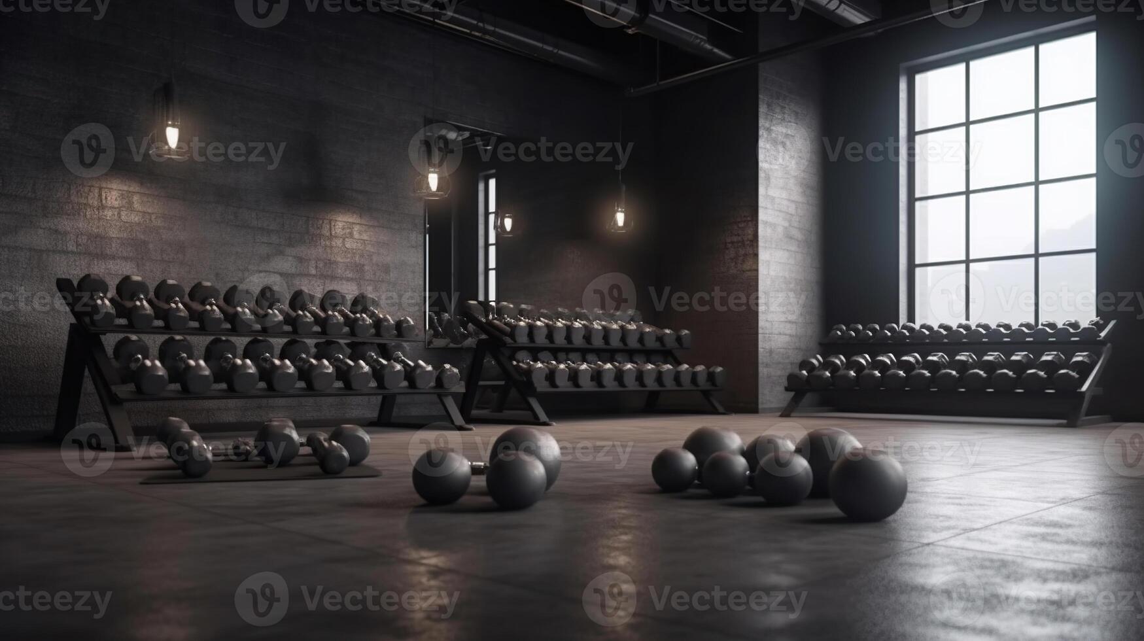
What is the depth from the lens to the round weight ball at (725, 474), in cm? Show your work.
Edges: (700, 474), (749, 474)
True size across the view ≈ 17.5 cm
Apparent size = 749 − 700 = 49 px
Focal length ≈ 870 px
Depth = focal length × true size / apparent size = 870 × 17.5 / 49 = 310.7 cm
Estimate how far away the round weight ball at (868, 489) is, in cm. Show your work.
Edges: (828, 485), (908, 485)
True size across the view ≈ 24.0 cm
Apparent size = 908 − 828 = 80 px
Depth = focal length × true size / apparent size = 870 × 24.0 / 80 = 261.0 cm
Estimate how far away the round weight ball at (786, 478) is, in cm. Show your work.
Edges: (753, 478), (813, 478)
True size across the view ≈ 20.1 cm
Apparent size = 813 − 753 = 60 px
Depth = focal length × true size / apparent size = 870 × 20.1 / 60 = 291.4 cm
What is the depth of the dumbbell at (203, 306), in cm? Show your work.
Edges: (206, 281), (206, 331)
True size across the view ≈ 33.9 cm
Apparent size = 331 − 281 = 50 px
Depth = focal length × true size / apparent size = 870 × 33.9 / 50 = 589.9 cm
